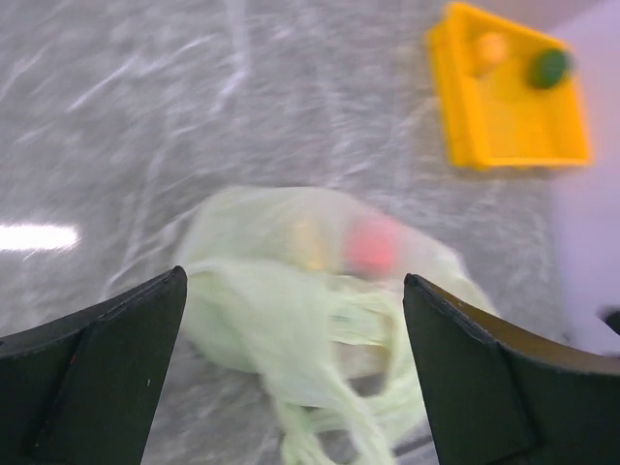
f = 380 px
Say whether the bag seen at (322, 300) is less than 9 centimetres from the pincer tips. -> No
